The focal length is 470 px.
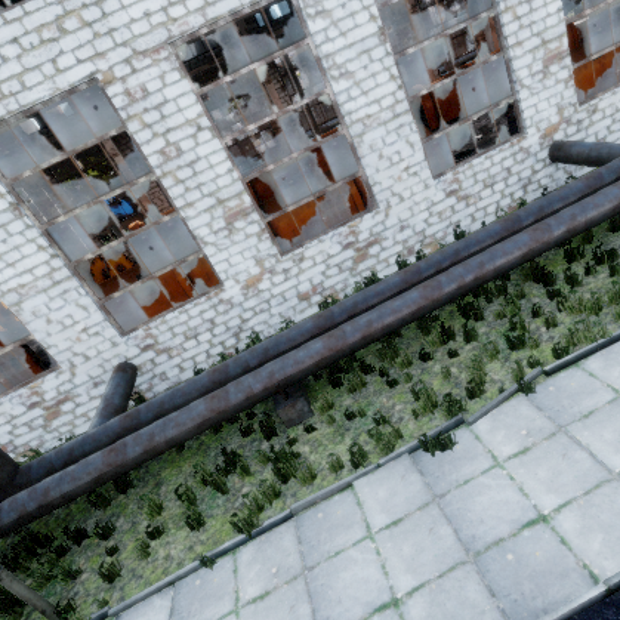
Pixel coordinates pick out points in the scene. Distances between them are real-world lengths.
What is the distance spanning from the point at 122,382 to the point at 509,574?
9.63 meters

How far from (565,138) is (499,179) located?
7.19 ft

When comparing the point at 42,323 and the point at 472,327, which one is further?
the point at 42,323

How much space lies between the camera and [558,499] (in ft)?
17.4

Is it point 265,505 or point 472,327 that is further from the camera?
point 472,327

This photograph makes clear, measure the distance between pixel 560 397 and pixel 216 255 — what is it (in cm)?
861

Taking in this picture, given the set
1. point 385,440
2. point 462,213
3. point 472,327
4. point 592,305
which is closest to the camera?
point 385,440

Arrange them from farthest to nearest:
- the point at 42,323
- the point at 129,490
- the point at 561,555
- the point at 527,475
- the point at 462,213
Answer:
1. the point at 462,213
2. the point at 42,323
3. the point at 129,490
4. the point at 527,475
5. the point at 561,555

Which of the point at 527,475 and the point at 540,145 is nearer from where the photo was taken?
the point at 527,475

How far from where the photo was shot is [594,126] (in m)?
12.7

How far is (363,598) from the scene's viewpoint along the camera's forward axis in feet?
17.9

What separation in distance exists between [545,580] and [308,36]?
37.1 ft

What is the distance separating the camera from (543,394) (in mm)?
6827

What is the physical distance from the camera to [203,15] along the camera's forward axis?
10498 millimetres

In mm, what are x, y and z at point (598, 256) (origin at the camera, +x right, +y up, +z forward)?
(5739, 1048, 8851)

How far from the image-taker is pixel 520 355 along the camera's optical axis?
308 inches

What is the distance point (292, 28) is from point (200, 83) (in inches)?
223

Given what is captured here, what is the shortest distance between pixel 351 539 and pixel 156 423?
4343 millimetres

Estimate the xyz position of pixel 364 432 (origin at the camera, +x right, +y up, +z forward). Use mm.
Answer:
(980, -2132, 7996)

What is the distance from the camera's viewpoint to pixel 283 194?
15.6 m

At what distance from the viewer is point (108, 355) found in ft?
41.5

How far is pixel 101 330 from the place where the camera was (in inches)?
489

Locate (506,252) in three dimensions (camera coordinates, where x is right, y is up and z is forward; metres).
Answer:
(3.75, 1.08, 8.64)
